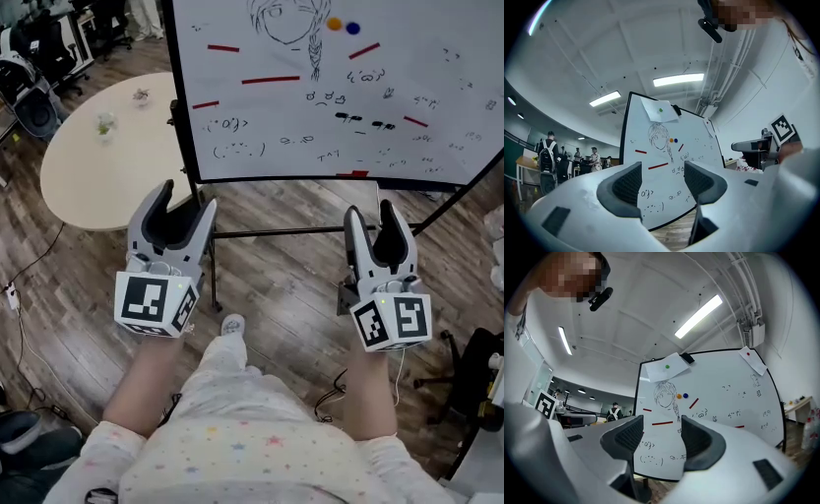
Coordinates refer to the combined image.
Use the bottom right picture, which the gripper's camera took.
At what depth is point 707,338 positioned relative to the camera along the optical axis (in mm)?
2218

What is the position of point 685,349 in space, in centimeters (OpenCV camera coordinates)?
(95.8, -114.0, 277.3)

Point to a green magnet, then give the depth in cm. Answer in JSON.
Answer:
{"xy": [667, 366], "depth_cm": 58.1}

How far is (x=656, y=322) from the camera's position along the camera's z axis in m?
1.92

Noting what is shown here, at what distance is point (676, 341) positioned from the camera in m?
2.52

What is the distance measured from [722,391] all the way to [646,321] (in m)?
2.41

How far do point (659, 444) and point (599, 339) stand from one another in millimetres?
3365

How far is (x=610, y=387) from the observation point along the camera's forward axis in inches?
125.14

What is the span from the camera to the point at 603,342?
222.7cm

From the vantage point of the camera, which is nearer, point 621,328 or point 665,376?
point 665,376

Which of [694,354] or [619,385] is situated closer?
[694,354]

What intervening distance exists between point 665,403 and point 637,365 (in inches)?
140.11

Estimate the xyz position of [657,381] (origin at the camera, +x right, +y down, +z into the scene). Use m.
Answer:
(-0.033, 0.025, 0.547)

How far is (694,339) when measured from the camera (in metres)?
2.38

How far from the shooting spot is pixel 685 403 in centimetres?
41.9

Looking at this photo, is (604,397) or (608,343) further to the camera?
(604,397)

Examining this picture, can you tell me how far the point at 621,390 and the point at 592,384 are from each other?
1.45 m

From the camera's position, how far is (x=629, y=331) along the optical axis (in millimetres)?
2050
